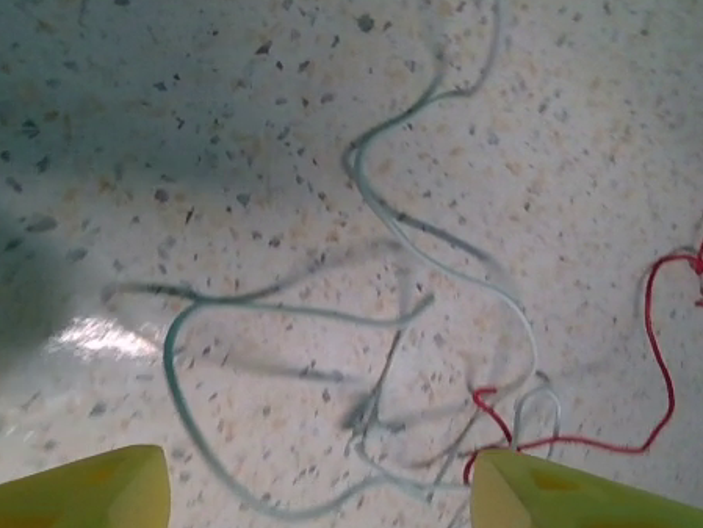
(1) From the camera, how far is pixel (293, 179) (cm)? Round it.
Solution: Its depth is about 12 cm.
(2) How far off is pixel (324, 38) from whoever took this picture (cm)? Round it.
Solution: Its depth is about 11 cm.
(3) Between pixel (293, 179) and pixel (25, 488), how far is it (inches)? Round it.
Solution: Straight line: 3 in.
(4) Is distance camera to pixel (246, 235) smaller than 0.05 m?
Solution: no
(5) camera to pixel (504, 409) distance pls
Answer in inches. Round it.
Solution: Looks like 8 in.
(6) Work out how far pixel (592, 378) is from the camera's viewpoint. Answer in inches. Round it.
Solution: About 9 in.
